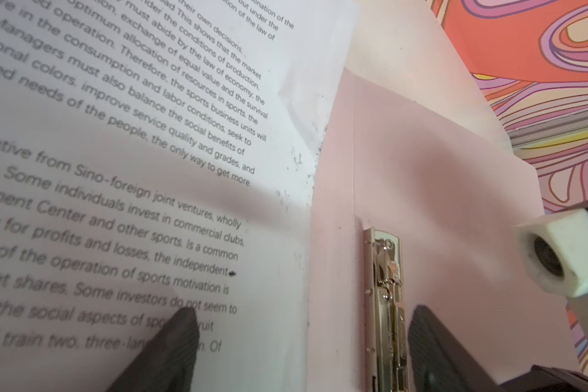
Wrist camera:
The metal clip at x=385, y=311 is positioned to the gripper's right.
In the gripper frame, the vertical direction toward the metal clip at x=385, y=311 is down.
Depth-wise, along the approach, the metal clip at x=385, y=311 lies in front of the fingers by 0.054 m.
